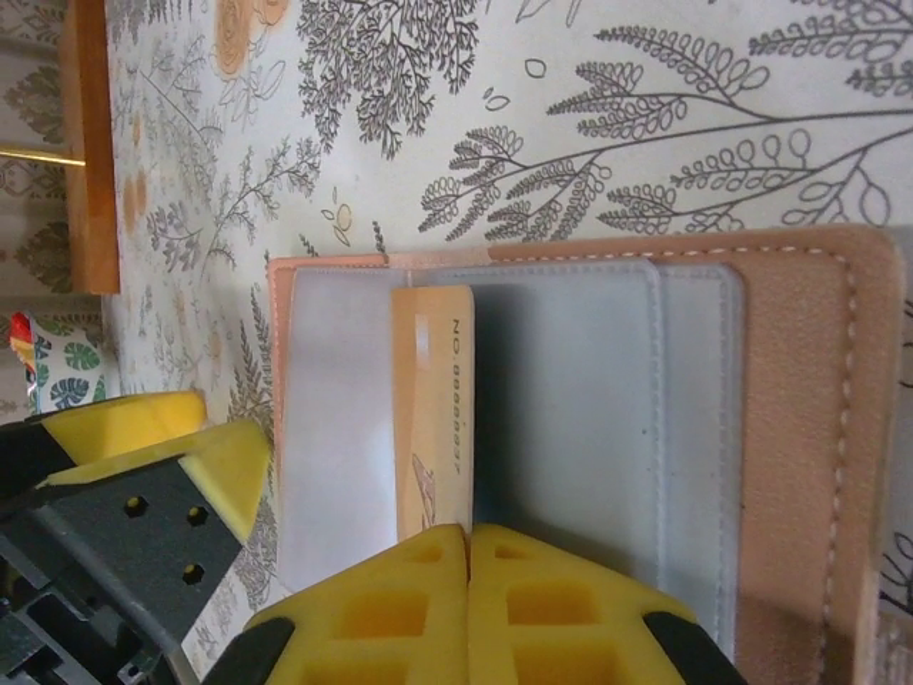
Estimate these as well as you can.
Input: To put the gold card at (434, 414) at the orange-brown board at (89, 143), which way in the frame must it move? Choose up or down.
[A] up
[B] down
Output: [A]
Input: which way from the orange-brown board at (89, 143) is the gripper in the image, left or right?
[A] left
[B] right
Output: [B]
Input: Can you tell me which way the gripper should slide sideways to line up with the card holder at (799, 470)?
[A] right
[B] left
Output: [A]
Input: Is the gripper's fingertip position past the orange-brown board at (89, 143) after moving 60 cm forward?
[A] Yes
[B] No
Output: [A]
Input: Considering the location of the gold card at (434, 414), what displacement along the camera's left/right, up/down and forward/back would the card holder at (799, 470) need to reach it?
[A] left by 4.5 cm / up by 0.3 cm / forward by 3.0 cm
[B] right by 4.5 cm / up by 0.3 cm / forward by 3.0 cm
Output: [A]
